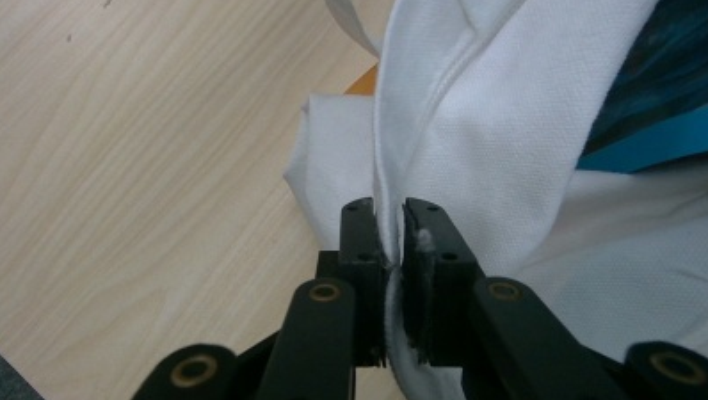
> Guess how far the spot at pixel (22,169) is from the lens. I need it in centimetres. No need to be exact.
23 centimetres.
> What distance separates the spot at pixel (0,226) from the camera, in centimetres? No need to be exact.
23 centimetres.
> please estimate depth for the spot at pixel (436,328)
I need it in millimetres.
78 millimetres.
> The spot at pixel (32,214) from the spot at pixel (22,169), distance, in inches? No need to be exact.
1 inch.
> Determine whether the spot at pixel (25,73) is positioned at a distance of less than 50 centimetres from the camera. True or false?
True.
